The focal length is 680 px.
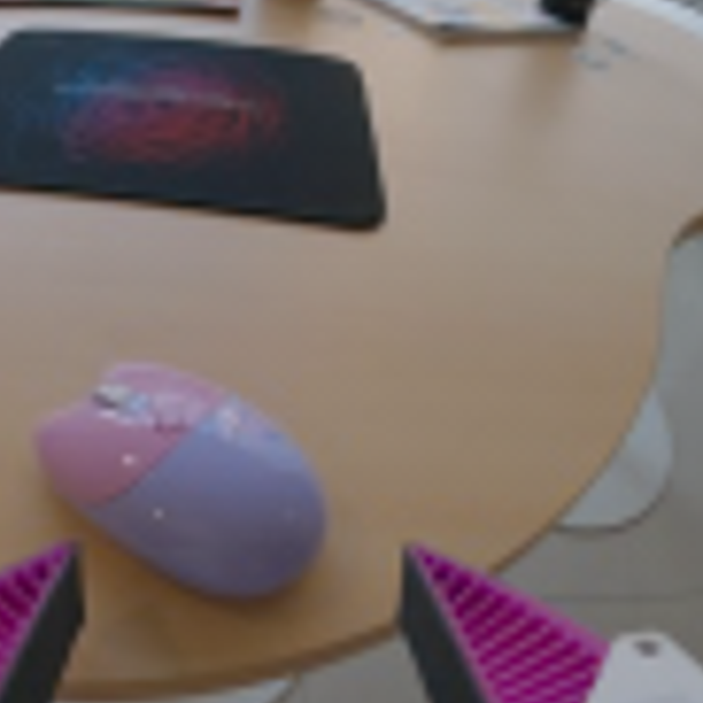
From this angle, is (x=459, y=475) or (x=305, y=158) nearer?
(x=459, y=475)

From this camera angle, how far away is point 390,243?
0.363m

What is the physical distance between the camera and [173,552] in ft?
0.638

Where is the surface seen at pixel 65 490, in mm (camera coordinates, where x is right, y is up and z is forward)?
(-92, -47, 206)

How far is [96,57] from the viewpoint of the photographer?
0.463 m

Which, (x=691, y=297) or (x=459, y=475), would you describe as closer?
(x=459, y=475)

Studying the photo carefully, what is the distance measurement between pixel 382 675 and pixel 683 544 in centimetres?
69.0

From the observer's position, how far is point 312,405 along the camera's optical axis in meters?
0.272

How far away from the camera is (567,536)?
1170 millimetres

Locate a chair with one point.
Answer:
[621,467]

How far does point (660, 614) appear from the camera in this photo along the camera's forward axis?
109.0 centimetres

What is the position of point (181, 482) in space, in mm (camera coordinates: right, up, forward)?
(-50, -40, 196)

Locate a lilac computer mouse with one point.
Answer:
(181, 475)

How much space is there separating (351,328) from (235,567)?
14.0 cm

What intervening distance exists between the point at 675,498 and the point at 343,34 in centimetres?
115.9

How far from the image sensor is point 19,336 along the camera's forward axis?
26.0cm

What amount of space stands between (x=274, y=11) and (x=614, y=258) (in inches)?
16.66

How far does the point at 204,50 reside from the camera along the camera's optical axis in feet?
1.645

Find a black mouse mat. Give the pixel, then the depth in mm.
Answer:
(150, 127), 398 mm

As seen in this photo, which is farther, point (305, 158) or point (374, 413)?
point (305, 158)
